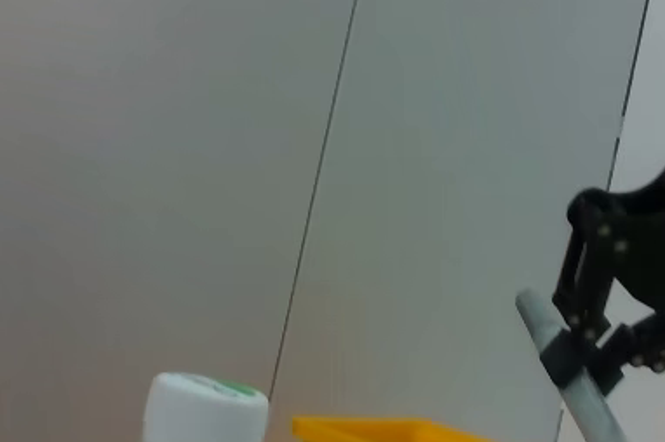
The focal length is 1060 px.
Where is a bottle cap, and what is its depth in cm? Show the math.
Pixel: (206, 420)
Edges: (147, 408), (263, 431)
Size in pixels = √((263 − 147)² + (431 − 408)²) = 118 px
Actual size ≈ 3.0 cm
Distance from the camera = focal length × actual size ÷ size in pixels = 1060 × 3.0 ÷ 118 = 26.9 cm
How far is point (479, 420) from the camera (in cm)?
88.5
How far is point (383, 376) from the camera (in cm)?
77.4
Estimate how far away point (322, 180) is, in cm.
69.2
